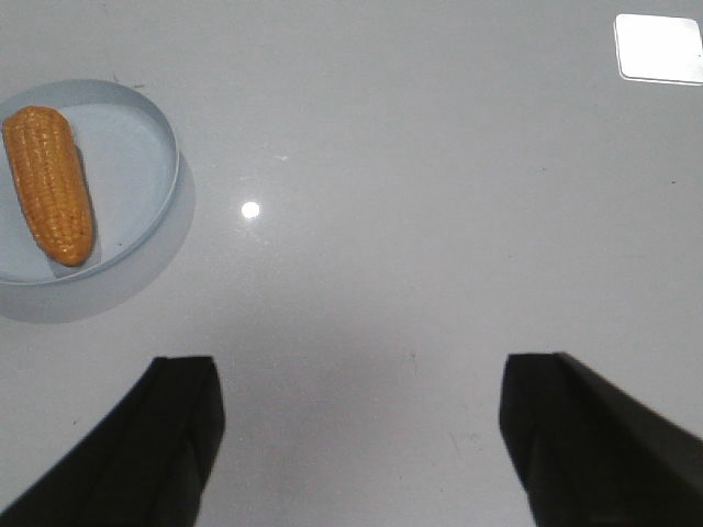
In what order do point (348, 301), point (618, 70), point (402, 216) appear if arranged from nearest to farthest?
point (348, 301)
point (402, 216)
point (618, 70)

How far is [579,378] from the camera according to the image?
0.096 metres

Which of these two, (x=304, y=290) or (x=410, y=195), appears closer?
(x=304, y=290)

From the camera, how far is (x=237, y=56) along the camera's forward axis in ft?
1.609

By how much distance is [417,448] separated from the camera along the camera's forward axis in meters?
0.342

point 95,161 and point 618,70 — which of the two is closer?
point 95,161

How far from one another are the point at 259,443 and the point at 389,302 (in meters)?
0.127

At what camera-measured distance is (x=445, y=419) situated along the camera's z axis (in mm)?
349

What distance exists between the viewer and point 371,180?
0.430 metres

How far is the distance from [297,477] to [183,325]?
5.05 inches

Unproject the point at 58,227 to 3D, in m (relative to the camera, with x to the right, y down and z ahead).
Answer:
(-0.200, -0.016, 0.378)

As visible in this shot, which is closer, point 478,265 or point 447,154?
point 478,265

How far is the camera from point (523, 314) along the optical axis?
37.9 cm

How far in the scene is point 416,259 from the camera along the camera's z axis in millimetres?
398

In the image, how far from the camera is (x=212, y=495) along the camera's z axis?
1.083 ft

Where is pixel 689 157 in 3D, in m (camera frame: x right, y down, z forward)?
(0.272, -0.074, 0.435)

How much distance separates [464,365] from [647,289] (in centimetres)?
14.5

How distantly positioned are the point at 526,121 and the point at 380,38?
0.154 m

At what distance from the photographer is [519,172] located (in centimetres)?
43.1

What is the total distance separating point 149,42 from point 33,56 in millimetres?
104

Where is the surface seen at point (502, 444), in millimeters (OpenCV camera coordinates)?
(97, 121, 341)

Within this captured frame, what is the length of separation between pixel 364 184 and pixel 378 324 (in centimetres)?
11.6

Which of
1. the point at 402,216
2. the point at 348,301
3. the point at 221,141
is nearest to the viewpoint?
the point at 348,301
